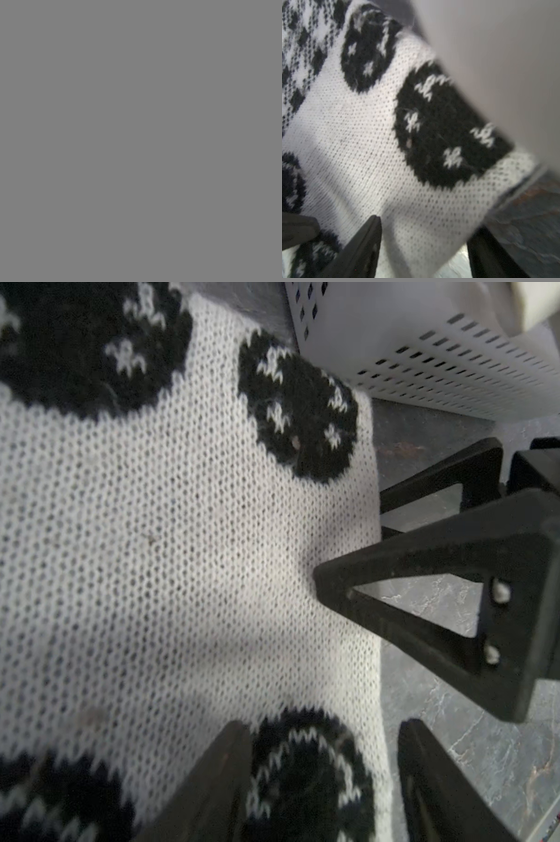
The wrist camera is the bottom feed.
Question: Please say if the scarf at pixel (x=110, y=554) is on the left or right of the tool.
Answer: Left.

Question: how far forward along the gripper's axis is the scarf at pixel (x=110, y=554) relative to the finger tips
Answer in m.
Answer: Roughly 0.028m.

